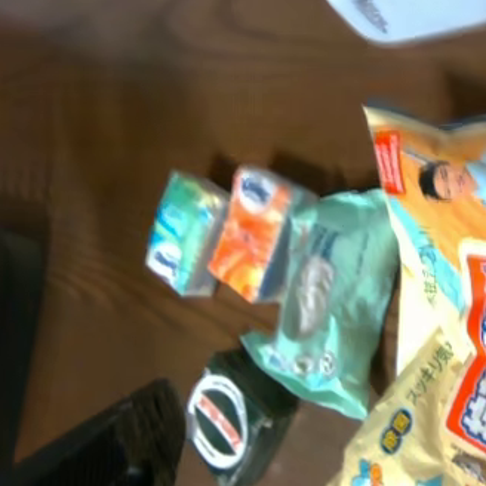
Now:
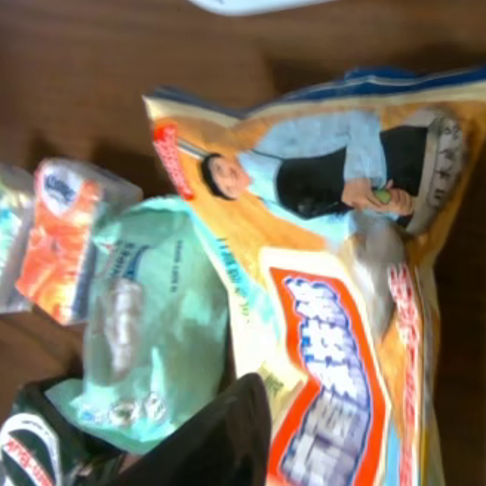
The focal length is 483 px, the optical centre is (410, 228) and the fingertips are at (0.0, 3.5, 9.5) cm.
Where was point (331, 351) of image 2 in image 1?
out of view
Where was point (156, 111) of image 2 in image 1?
[374, 120]
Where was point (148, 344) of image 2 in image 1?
[329, 313]
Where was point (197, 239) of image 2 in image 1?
[387, 230]
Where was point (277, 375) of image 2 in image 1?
[450, 346]
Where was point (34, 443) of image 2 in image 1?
[223, 401]
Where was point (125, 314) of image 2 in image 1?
[314, 286]
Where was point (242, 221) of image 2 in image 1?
[450, 217]
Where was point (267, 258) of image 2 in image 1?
[468, 247]
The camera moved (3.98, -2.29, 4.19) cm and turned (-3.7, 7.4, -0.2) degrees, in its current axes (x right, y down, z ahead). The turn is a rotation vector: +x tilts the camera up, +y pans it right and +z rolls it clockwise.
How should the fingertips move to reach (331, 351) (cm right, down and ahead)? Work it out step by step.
In image 1: out of view, so can't triangulate
Estimated depth ≈ 15.7 cm
Right of the camera = (x - centre x) · depth / focal length = (331 - 410) · 15.7 / 483 = -2.6 cm
Down from the camera = (y - centre y) · depth / focal length = (351 - 228) · 15.7 / 483 = 4.0 cm
Offset = (right, down, depth) - fingertips = (-2.6, 4.0, 15.7) - (0.0, 3.5, 9.5) = (-2.6, 0.5, 6.2) cm
If I closed now, would that point be between the fingertips? no
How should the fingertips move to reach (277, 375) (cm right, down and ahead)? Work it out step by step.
In image 1: (450, 346)
Lens distortion: small
Without the rotation = (450, 346) rotated by (3.7, -7.4, 0.2) degrees = (387, 313)
Shift in x = 387 - 277 = 110 px
Pixels from centre = 387 - 410 = -23 px
Depth = (focal length · move right - pixels from centre · move ahead) / shift = (483 · 3.98 - (-23) · 4.19) / 110 = (1922.34 - (-96.37)) / 110 = 2018.71 / 110 = 18.4 cm
Right of the camera = (x - centre x) · depth / focal length = (277 - 410) · 18.4 / 483 = -5.1 cm
Down from the camera = (y - centre y) · depth / focal length = (375 - 228) · 18.4 / 483 = 5.6 cm
Offset = (right, down, depth) - fingertips = (-5.1, 5.6, 18.4) - (0.0, 3.5, 9.5) = (-5.1, 2.1, 8.9) cm
If I closed now, would that point be between the fingertips? no
